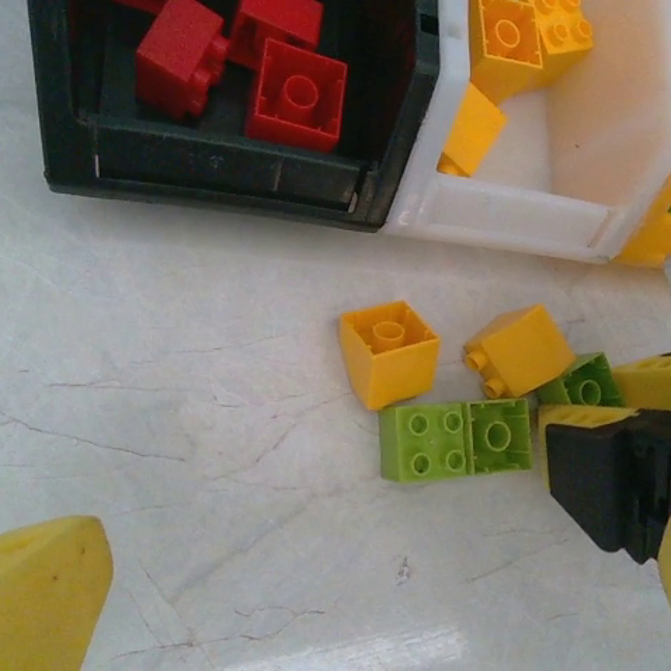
1. need width of the yellow brick near (520, 351)
Answer in cm. Tell me briefly.
roughly 4.1 centimeters
2. Looking at the picture, what's the actual width of the green lego near (423, 435) in cm? Answer in a sentence.
It's about 3.7 centimeters across.
3. What depth does the camera see the green lego near (423, 435) at in cm? Answer in a sentence.
It's 22.9 centimeters away.
